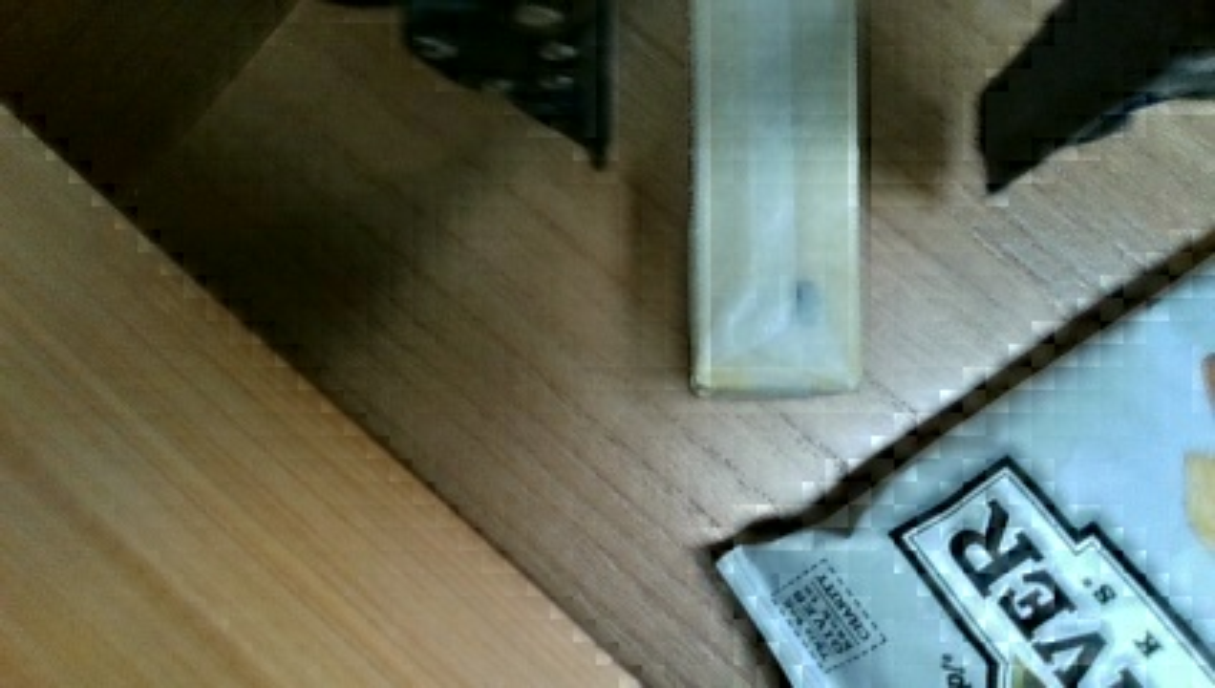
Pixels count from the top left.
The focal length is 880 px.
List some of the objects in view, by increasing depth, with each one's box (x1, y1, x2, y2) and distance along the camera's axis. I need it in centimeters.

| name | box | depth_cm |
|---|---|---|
| light wooden board | [0, 109, 630, 688] | 10.0 |
| white snack bag | [719, 264, 1215, 688] | 15.7 |
| light wooden board | [0, 0, 295, 186] | 17.5 |
| light wooden board | [138, 0, 1215, 685] | 19.7 |

